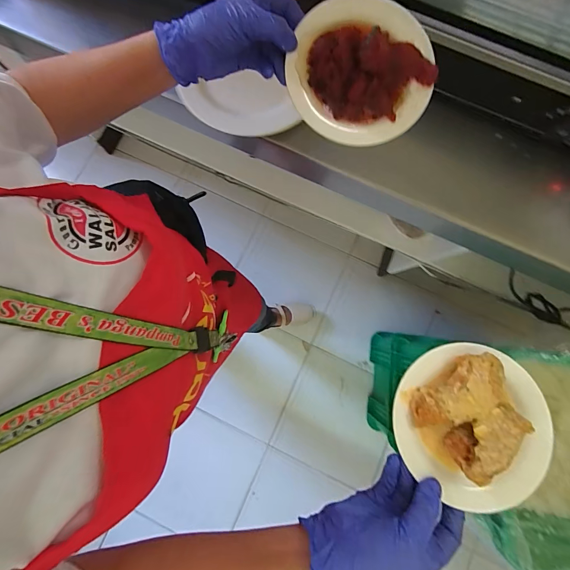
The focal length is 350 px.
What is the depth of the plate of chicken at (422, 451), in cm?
31.8
